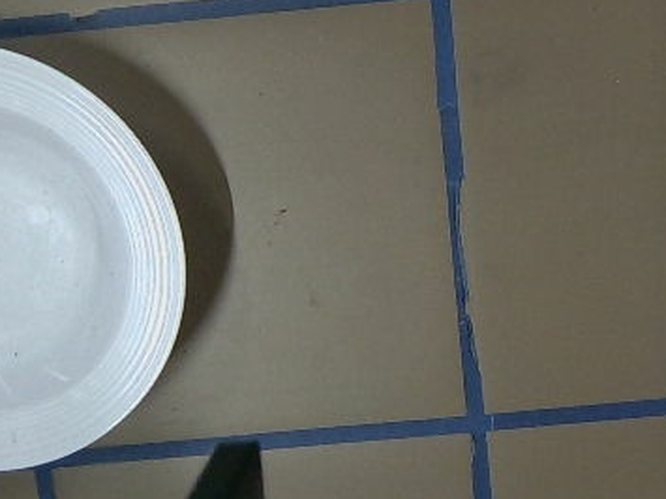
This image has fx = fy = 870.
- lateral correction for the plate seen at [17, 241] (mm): left by 247
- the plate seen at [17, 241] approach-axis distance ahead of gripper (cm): 30
